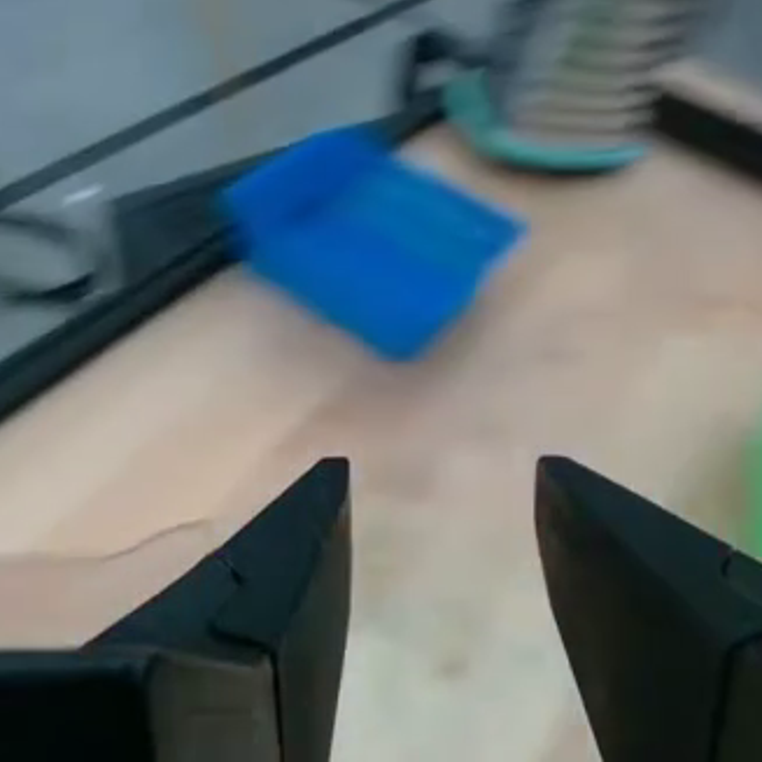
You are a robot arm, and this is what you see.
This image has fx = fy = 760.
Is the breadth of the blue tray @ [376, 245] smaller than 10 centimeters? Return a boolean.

false

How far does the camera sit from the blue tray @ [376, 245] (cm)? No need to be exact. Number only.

52

